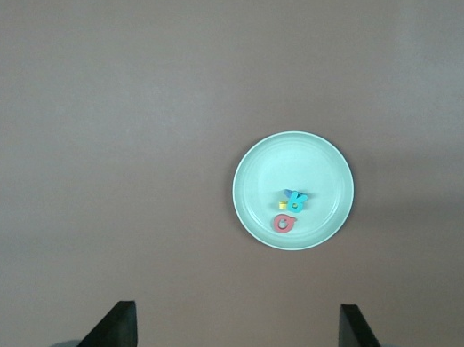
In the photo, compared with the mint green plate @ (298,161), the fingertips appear lower.
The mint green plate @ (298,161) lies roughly 44cm from the fingertips.
